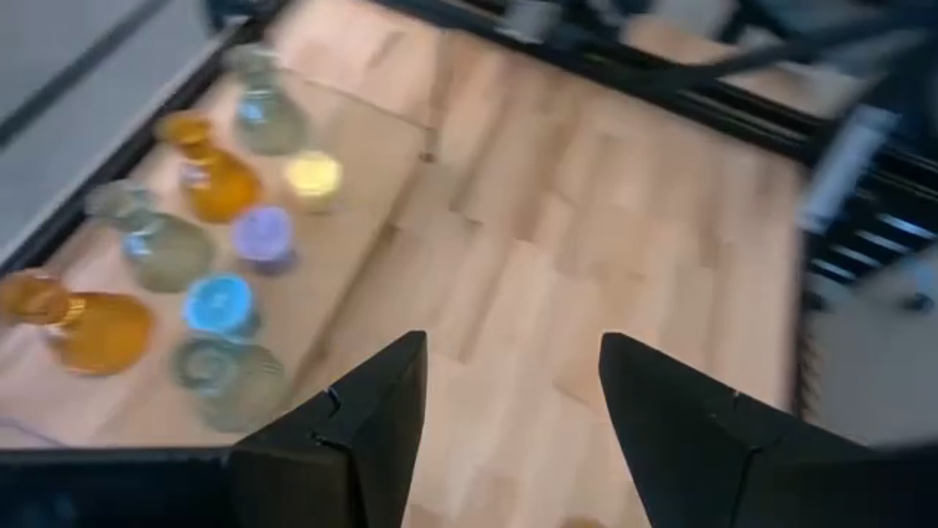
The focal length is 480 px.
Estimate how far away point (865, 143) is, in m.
0.579
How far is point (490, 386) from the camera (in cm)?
46.4
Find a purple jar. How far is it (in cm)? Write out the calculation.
Pixel: (261, 229)
Edges: (259, 208), (267, 273)
Span in the image = sqrt((267 - 259)**2 + (273 - 208)**2) = 65 px
Physical span ~ 5.9 cm
Distance = focal length * physical span / span in the image = 480 * 5.9 / 65 = 43.6 cm
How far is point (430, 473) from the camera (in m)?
0.421
